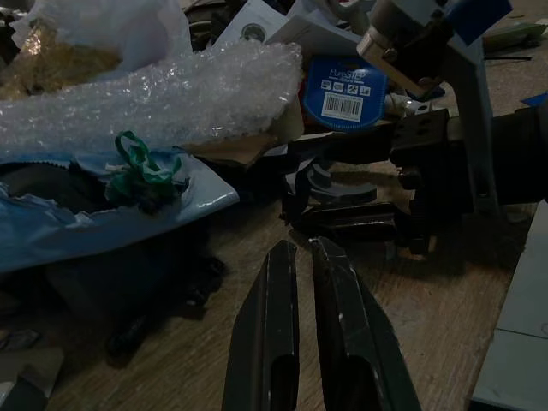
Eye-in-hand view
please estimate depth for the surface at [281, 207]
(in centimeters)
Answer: Approximately 26.4 cm.
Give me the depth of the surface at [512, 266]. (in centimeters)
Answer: Estimated at 20.6 cm.
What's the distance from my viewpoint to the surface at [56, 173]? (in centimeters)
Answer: It's roughly 17.2 cm from the lens.
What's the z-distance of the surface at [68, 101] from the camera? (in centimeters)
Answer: 20.2 cm, roughly.
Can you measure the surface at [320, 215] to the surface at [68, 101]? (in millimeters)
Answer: ~168 mm
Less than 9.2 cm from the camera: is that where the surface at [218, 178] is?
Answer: no
